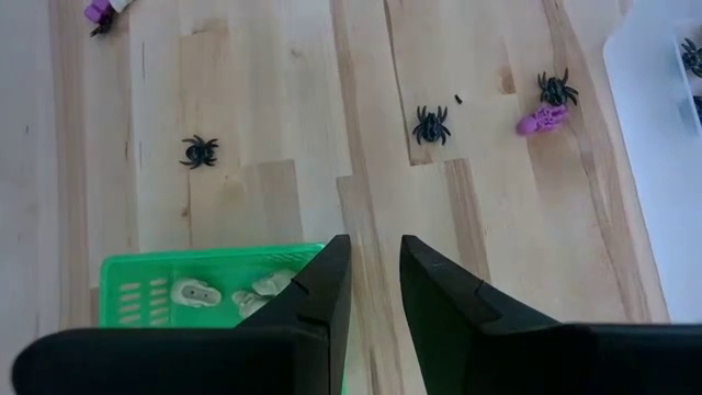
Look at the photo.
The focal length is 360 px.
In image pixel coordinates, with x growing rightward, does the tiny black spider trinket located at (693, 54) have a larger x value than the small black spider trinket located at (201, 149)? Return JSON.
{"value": "yes"}
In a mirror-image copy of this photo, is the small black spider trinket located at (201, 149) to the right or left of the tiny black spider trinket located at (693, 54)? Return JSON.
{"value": "right"}
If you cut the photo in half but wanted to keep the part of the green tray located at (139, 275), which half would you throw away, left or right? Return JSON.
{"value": "right"}
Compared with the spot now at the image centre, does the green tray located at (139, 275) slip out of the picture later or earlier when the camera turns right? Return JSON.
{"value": "earlier"}
